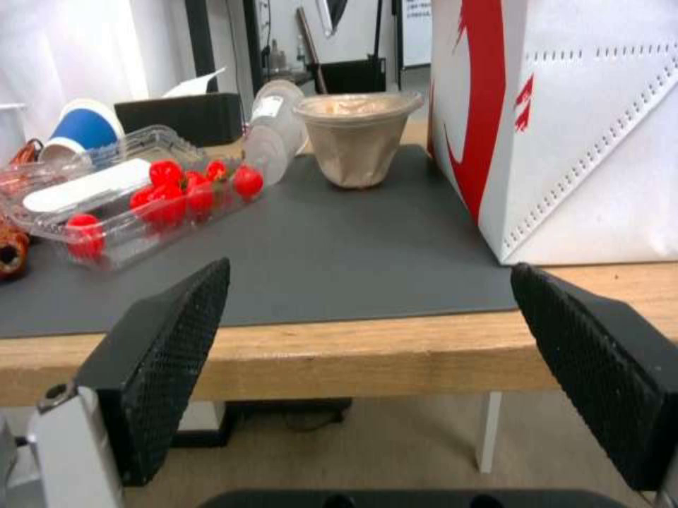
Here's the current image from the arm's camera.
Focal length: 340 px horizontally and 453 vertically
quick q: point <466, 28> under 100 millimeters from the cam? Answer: No.
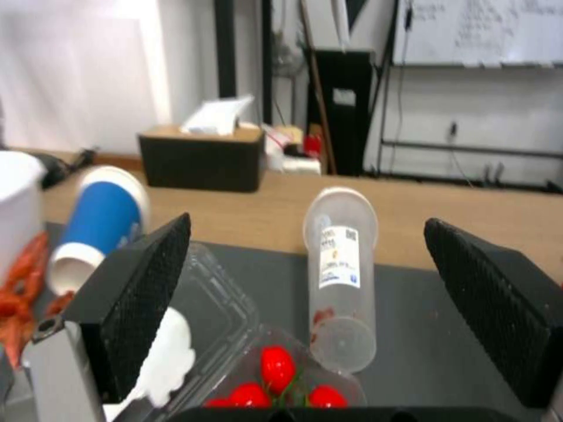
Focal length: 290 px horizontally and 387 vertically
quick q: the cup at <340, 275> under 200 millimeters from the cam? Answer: No.
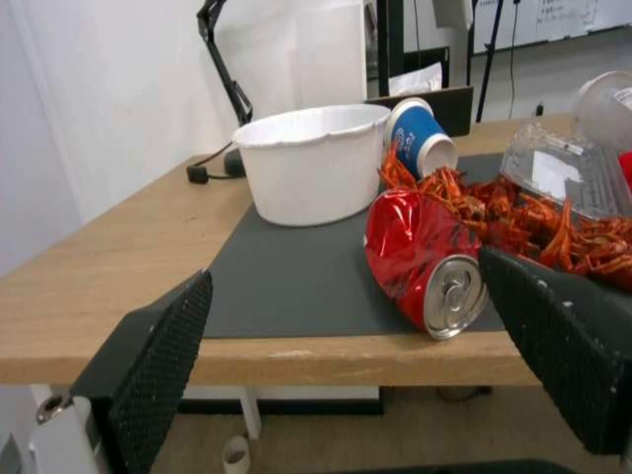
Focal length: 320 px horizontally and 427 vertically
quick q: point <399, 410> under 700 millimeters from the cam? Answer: No.
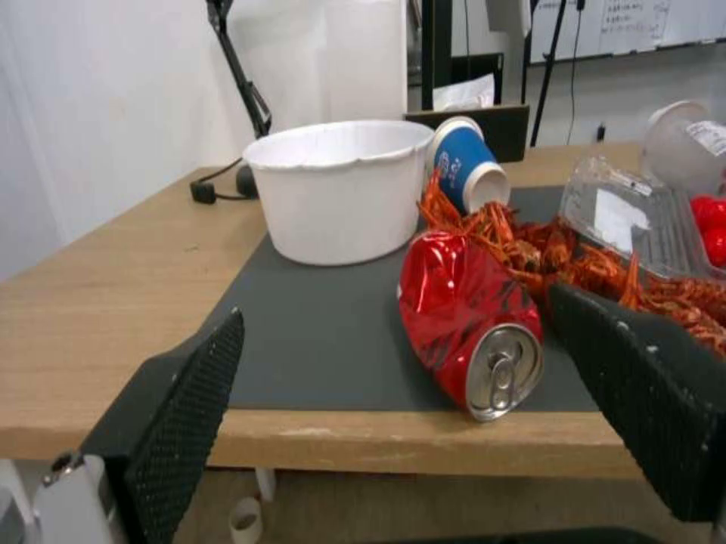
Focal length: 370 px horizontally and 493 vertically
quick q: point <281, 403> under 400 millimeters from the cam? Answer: Yes.
